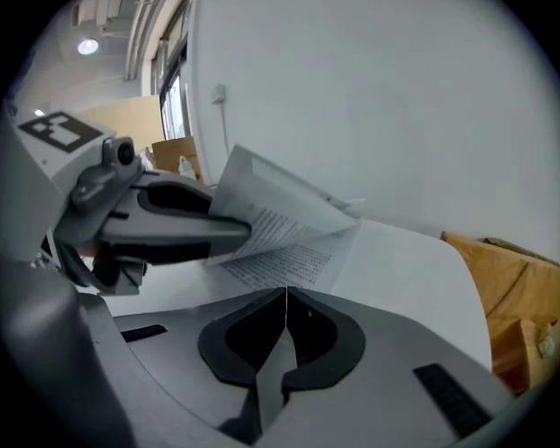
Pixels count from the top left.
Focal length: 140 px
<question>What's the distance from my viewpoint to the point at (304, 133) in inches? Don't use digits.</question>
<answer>Fifteen inches</answer>
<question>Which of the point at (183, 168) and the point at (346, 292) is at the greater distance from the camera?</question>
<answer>The point at (183, 168)</answer>
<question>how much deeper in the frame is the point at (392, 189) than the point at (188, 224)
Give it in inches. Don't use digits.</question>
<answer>Nine inches</answer>
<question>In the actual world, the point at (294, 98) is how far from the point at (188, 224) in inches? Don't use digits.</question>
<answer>Nineteen inches</answer>
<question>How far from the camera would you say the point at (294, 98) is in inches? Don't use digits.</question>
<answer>Thirteen inches</answer>
